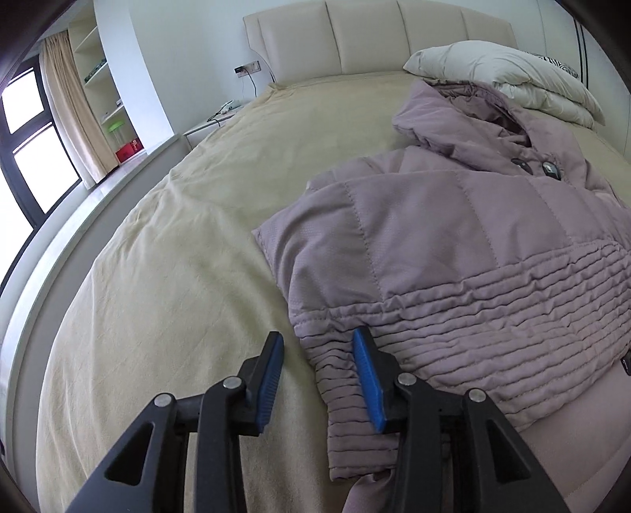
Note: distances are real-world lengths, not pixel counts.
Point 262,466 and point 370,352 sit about 2.9 in from each other.
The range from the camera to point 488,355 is 3.2 in.
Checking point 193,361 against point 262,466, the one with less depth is point 262,466.
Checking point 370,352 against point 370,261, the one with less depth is point 370,352.
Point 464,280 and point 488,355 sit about 1.6 in from each other.
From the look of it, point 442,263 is 4.3 in from the camera.
